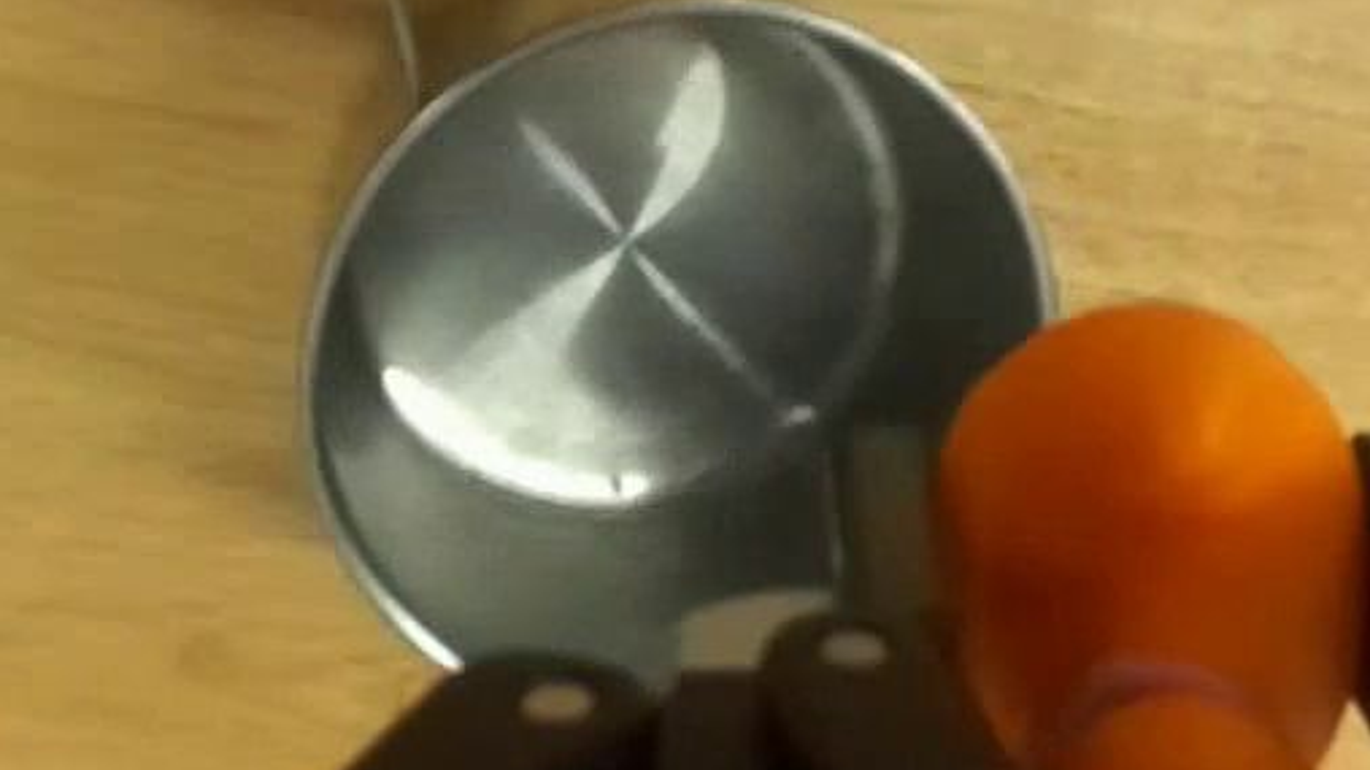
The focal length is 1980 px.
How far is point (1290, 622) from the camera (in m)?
0.156
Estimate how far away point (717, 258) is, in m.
0.291
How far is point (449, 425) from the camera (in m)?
0.288
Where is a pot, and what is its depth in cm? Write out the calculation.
Pixel: (633, 298)
Edges: (363, 583), (803, 8)
Span in the image = √((803 - 363)² + (583 - 8)²) = 724 px
Actual span ≈ 9.9 cm
Distance = focal length · actual span / span in the image = 1980 · 9.9 / 724 = 27.1 cm
